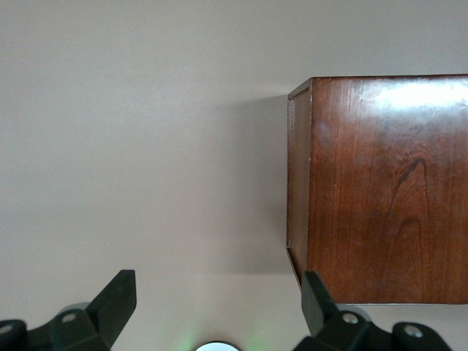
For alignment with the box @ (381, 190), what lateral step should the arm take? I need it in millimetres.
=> right by 219
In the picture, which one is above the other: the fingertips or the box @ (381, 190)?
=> the box @ (381, 190)
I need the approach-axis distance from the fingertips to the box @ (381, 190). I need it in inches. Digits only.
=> 9.7
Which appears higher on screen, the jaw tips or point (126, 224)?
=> point (126, 224)
